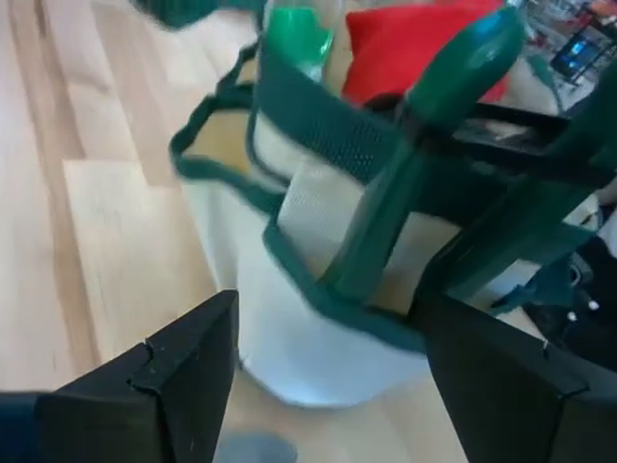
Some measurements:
**Question:** Distance of the point at x=476, y=151 from the lens? Answer in metres.
**Answer:** It's roughly 0.083 m from the lens.

**Question:** Looking at this photo, would you say the point at x=467, y=86 is nearer to the camera than the point at x=369, y=243? True or false?
**Answer:** True.

**Question:** What depth would a depth sensor at the camera report for the point at x=405, y=274? Answer in metres.
**Answer:** Looks like 0.111 m.

**Question:** Which one is more distant from the lens: the point at x=413, y=302 or the point at x=93, y=86?
**Answer:** The point at x=93, y=86 sits farther back.

**Question:** depth of the point at x=396, y=251
Answer in metres.
**Answer:** Looks like 0.106 m.

**Question:** How far is the point at x=405, y=274 located from the point at x=467, y=86? Answer in metres.
**Answer:** They're about 0.052 m apart.

